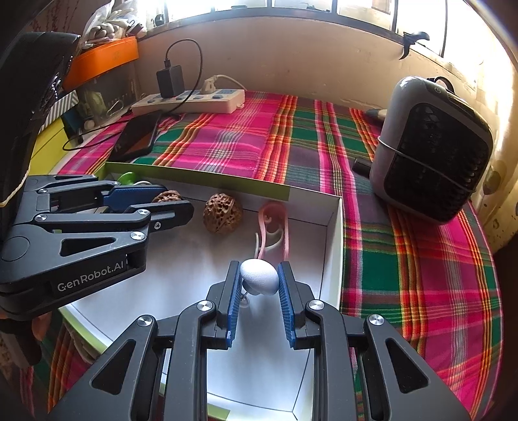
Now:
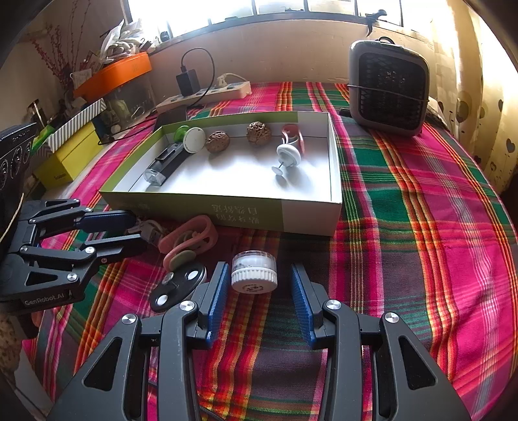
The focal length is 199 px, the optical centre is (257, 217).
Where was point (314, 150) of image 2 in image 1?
[303, 253]
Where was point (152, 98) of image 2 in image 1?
[134, 92]
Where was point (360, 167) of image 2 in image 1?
[362, 297]
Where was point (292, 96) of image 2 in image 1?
[294, 122]
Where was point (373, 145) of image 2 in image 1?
[389, 243]
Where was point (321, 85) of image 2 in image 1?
[333, 108]
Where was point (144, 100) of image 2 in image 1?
[125, 93]
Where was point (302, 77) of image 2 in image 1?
[310, 92]
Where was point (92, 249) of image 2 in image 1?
moved
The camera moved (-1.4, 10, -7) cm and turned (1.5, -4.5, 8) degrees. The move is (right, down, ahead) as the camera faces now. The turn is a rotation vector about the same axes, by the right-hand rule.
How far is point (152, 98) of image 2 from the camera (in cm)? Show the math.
Match in image 1: (134, 92)
Lens distortion: too large to triangulate
Estimated depth: about 52.7 cm
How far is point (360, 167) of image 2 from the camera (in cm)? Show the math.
Match in image 1: (362, 297)
Lens distortion: too large to triangulate
Estimated depth: about 18.3 cm
